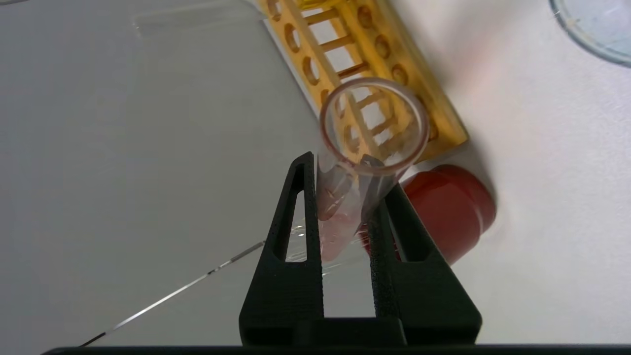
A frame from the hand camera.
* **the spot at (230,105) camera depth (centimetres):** 43.2
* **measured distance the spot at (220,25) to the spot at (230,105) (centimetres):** 12.5
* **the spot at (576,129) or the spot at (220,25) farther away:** spot at (220,25)
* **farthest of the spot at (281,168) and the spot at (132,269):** spot at (281,168)
